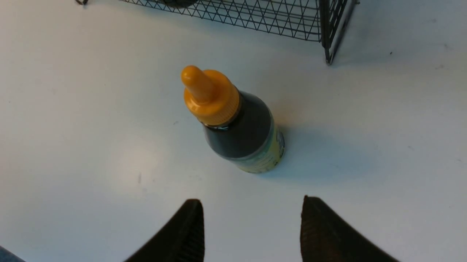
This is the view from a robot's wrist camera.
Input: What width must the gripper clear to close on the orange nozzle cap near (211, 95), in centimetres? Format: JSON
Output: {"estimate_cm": 3.2}
